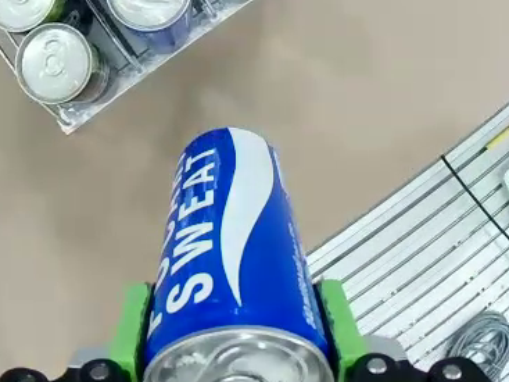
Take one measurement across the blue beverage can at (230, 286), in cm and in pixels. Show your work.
Real size: about 4.3 cm
Opposite edges: (156, 286), (311, 286)
Size in the image = 311 - 156 = 155 px
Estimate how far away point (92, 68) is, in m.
0.306
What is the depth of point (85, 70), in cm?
30.4
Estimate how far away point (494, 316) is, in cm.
62.5
